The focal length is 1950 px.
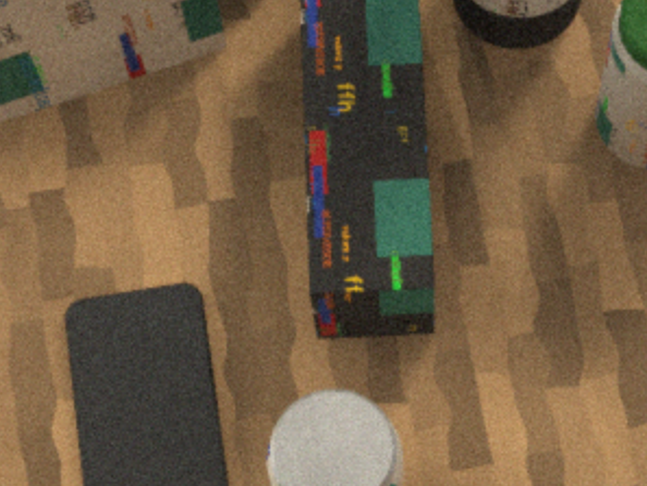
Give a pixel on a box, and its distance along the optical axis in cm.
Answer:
(367,144), 103.0 cm

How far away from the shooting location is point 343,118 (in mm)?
1036

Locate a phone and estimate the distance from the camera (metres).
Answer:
(149, 432), 1.052 metres

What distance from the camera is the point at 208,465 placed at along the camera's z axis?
3.424ft

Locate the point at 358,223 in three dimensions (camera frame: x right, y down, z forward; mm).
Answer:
(18, -10, 1015)

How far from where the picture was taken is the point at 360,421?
0.915 m

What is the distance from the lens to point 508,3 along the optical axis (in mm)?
1079

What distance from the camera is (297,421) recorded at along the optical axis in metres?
0.916

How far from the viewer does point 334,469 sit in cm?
90.7

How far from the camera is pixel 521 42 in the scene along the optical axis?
1123 mm

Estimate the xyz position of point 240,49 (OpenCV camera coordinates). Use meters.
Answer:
(-0.048, -0.113, 1.140)

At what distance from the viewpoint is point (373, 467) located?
0.906 meters
